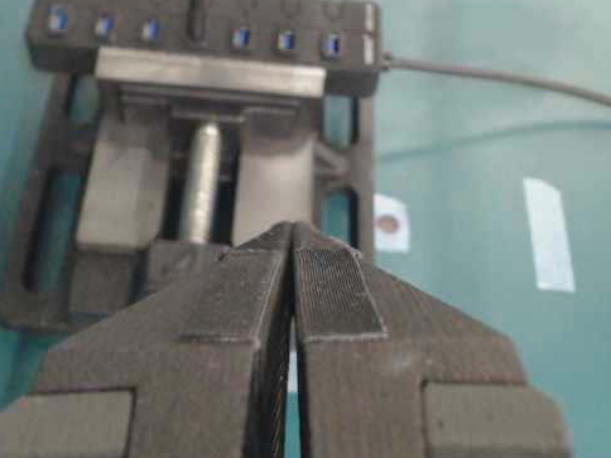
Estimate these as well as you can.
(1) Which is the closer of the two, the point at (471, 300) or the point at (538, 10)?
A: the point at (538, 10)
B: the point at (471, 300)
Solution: B
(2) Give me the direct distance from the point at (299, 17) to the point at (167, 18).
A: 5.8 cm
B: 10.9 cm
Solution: A
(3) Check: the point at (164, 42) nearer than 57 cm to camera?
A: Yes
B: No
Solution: A
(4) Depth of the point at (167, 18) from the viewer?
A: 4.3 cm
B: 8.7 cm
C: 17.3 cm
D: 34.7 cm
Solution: D
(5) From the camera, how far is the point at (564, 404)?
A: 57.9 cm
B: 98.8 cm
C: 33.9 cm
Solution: C
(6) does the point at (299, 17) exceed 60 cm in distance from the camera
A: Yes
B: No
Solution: B
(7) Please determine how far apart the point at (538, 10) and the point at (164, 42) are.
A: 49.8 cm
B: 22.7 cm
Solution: B
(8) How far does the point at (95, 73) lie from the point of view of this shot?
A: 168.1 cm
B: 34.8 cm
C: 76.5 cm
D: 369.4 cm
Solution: B
